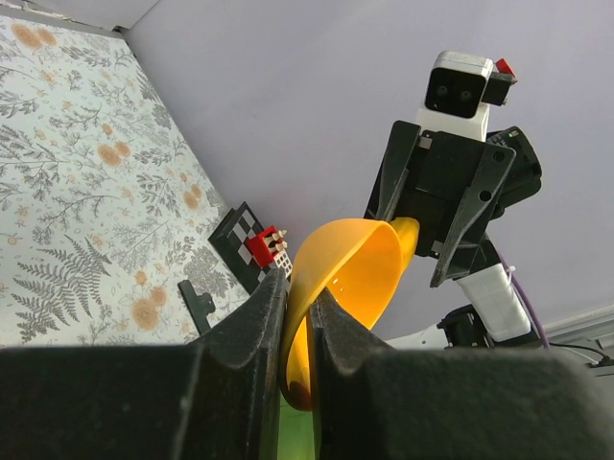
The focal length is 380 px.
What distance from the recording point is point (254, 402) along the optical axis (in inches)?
2.37

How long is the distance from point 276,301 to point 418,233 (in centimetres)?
22.7

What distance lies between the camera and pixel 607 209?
0.74 metres

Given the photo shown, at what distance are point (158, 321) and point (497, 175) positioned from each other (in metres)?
0.48

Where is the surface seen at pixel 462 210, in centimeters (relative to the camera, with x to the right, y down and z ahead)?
(11.4, -1.6, 26.1)

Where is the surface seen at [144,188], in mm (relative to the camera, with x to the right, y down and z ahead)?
(-267, -78, 645)

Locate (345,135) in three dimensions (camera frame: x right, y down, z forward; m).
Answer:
(0.099, -0.208, 0.800)

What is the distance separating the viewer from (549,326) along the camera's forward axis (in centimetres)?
84.3

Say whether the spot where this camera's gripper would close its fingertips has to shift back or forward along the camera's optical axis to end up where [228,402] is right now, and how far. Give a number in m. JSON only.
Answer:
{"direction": "back", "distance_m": 0.098}

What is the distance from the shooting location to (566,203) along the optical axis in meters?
0.76

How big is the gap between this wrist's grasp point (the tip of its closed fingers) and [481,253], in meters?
0.32

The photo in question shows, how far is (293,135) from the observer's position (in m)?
0.82

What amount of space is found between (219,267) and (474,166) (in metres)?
0.55

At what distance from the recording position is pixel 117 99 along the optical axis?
682 mm

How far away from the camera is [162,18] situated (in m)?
0.80

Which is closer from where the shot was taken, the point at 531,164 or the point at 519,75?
the point at 531,164

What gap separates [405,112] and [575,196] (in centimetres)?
38.0

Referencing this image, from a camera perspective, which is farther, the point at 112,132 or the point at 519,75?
the point at 519,75

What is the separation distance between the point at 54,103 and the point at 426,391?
670 millimetres

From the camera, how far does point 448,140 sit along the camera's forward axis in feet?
0.97

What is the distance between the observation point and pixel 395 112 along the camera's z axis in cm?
76.5

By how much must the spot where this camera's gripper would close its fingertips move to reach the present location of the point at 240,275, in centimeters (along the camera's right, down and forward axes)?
(-11.9, 6.8, 62.1)

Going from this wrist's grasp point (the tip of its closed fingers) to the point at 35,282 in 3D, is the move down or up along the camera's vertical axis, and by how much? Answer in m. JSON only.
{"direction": "down", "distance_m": 0.037}

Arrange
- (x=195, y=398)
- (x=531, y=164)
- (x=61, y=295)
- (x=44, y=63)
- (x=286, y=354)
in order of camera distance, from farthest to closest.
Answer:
1. (x=44, y=63)
2. (x=61, y=295)
3. (x=531, y=164)
4. (x=286, y=354)
5. (x=195, y=398)

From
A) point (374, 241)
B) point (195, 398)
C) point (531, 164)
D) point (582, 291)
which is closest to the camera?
point (195, 398)

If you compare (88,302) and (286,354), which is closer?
(286,354)
